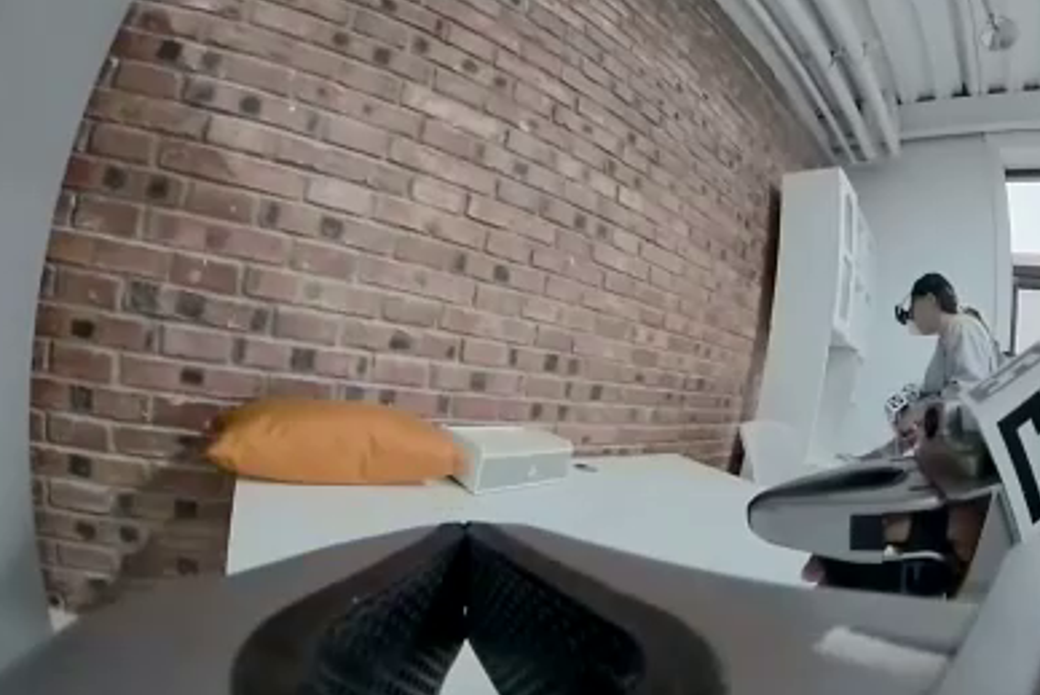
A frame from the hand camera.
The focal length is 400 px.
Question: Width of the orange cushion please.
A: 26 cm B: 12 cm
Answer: B

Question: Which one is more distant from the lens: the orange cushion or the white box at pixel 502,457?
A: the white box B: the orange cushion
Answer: A

